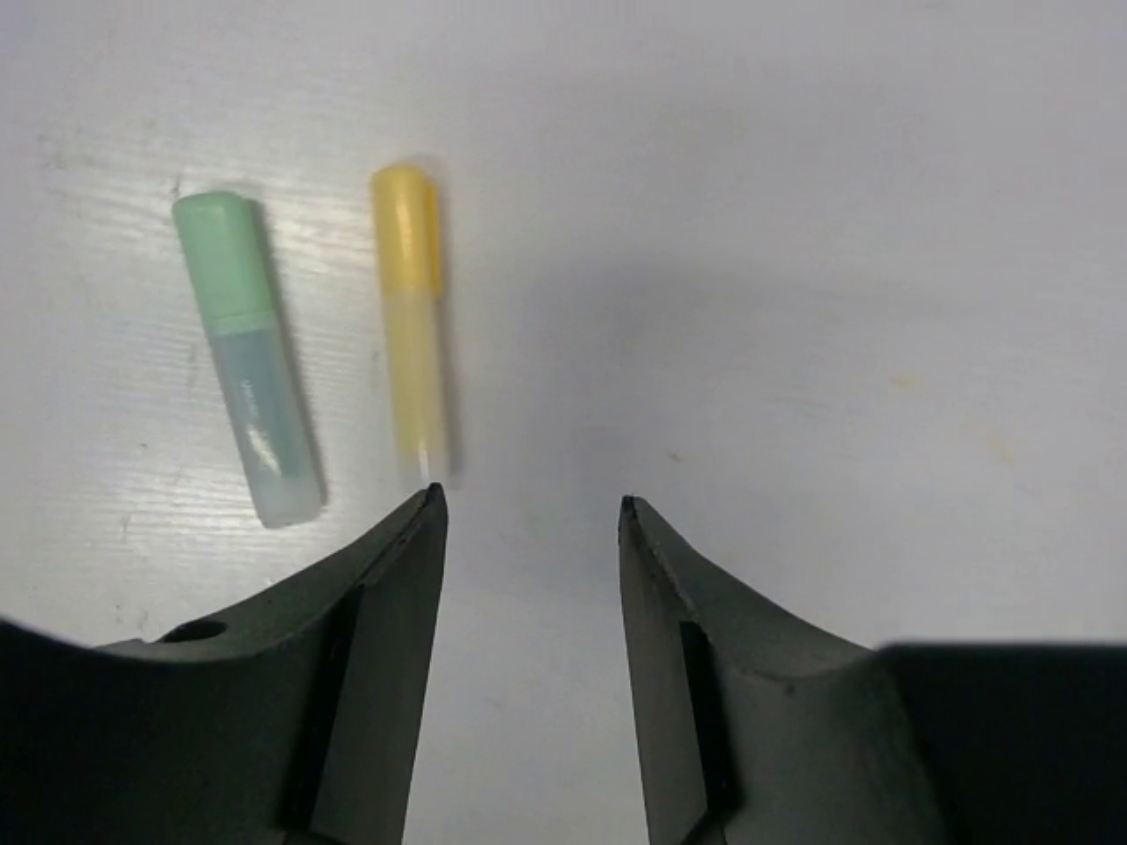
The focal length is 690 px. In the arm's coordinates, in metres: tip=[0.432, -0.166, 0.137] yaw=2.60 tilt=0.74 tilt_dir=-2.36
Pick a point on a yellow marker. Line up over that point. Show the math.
Yellow marker: at (405, 198)
Spot straight below the gripper: (478, 418)
Error right in the picture ≈ -0.025 m
Error up in the picture ≈ 0.079 m
Picture right, in the arm's axes = (cos(yaw), sin(yaw)) = (cos(2.60), sin(2.60)) = (-0.857, 0.516)
Picture up, in the arm's axes = (-sin(yaw), cos(yaw)) = (-0.516, -0.857)
Move = error right × picture right + error up × picture up = -0.025 × (-0.857, 0.516) + 0.079 × (-0.516, -0.857) = (-0.019, -0.081) m
Goal = tip + move = (0.432, -0.166) + (-0.019, -0.081) = (0.413, -0.247) m
Distance to move = √((-0.019)² + (-0.081)²) = 0.083 m
Already lined up (within 0.02 m)? 0.083 ≥ 0.02, so no
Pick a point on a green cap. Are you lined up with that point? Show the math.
Green cap: at (217, 224)
Spot straight below the gripper: (478, 418)
Error right in the picture ≈ -0.088 m
Error up in the picture ≈ 0.070 m
Picture right, in the arm's axes = (cos(yaw), sin(yaw)) = (cos(2.60), sin(2.60)) = (-0.857, 0.516)
Picture up, in the arm's axes = (-sin(yaw), cos(yaw)) = (-0.516, -0.857)
Move = error right × picture right + error up × picture up = -0.088 × (-0.857, 0.516) + 0.070 × (-0.516, -0.857) = (0.039, -0.105) m
Goal = tip + move = (0.432, -0.166) + (0.039, -0.105) = (0.471, -0.271) m
Distance to move = √(0.039² + (-0.105)²) = 0.112 m
Lined up (within 0.02 m)? 0.112 ≥ 0.02, so no
